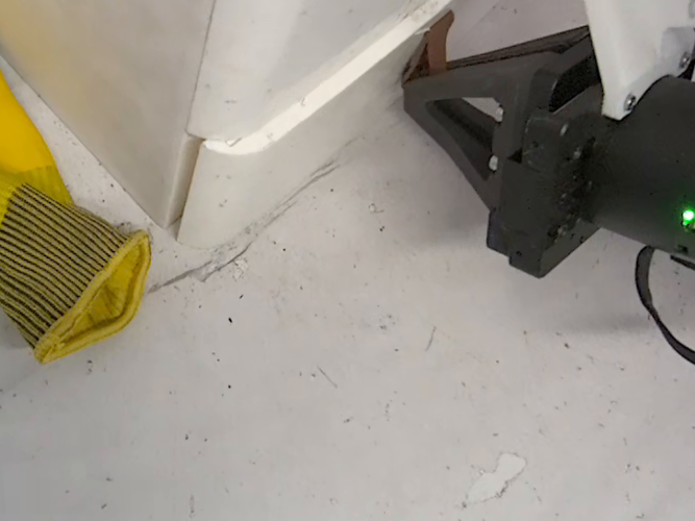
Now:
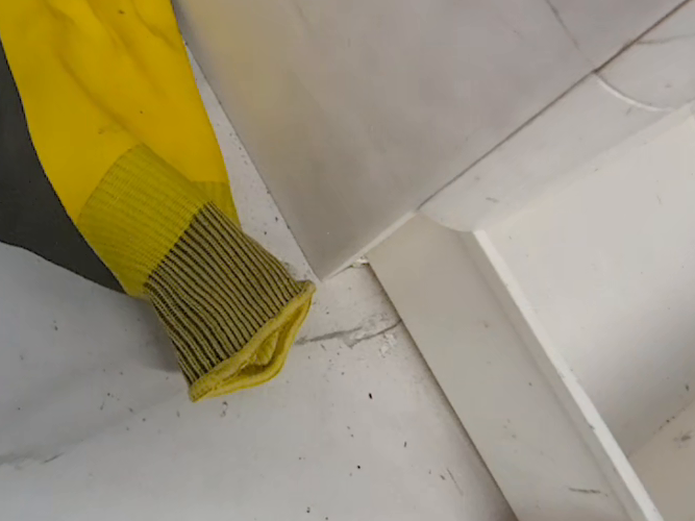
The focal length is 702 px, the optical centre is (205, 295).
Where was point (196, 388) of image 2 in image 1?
[38, 350]
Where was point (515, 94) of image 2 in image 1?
[191, 0]
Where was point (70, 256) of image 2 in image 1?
out of view
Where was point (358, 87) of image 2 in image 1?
[108, 40]
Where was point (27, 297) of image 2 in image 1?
out of view
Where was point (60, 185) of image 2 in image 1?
out of view
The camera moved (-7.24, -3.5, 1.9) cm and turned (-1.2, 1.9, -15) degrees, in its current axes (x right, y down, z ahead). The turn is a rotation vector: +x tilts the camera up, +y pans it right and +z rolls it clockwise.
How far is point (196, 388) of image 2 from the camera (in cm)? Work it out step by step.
Same point in image 1: (38, 350)
Lens distortion: small
Without the rotation = (38, 350) rotated by (1.2, -1.9, 15) degrees = (7, 287)
Shift in x = 7 - 196 = -189 px
Pixels from centre = 7 - 205 = -198 px
Depth = (focal length * move right - pixels from centre * move ahead) / shift = (702 * (-7.24) - (-198) * 1.9) / (-189) = (-5082.48 - (-376.2)) / (-189) = -4706.28 / (-189) = 24.9 cm
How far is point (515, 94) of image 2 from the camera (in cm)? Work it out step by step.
Same point in image 1: (191, 0)
Lens distortion: small, but non-square pixels can throw off triangulation
Estimated depth: about 18.8 cm
